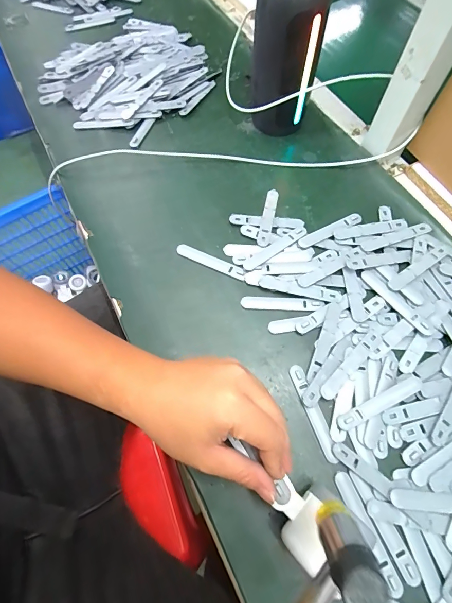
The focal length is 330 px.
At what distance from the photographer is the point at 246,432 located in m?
0.253

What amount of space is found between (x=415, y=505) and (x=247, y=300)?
0.245 metres

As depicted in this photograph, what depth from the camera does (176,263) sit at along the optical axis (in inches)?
16.27

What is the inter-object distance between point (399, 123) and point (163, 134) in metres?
0.329

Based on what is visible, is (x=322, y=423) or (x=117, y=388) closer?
(x=117, y=388)

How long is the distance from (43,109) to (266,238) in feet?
1.437

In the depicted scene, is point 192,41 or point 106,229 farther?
point 192,41

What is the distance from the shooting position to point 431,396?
345 millimetres

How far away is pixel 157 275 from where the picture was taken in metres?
0.408

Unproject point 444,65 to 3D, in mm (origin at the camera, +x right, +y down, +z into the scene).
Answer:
(234, -253, 343)

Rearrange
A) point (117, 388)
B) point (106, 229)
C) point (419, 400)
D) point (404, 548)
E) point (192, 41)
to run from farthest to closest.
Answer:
point (192, 41) → point (106, 229) → point (419, 400) → point (404, 548) → point (117, 388)

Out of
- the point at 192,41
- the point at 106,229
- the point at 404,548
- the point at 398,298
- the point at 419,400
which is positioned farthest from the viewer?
the point at 192,41

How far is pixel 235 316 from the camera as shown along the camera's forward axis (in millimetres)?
389

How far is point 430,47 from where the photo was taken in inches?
12.87

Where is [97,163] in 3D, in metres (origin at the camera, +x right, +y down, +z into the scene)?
(-0.194, -0.208, 0.486)

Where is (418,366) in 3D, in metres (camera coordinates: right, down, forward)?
(0.203, 0.068, 0.361)

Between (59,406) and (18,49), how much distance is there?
643 millimetres

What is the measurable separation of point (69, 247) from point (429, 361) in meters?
1.058

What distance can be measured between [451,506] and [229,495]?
198mm

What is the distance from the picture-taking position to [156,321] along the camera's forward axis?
0.388 meters

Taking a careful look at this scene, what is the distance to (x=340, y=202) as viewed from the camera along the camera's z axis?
1.441 feet

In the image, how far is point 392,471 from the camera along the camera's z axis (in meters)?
0.330
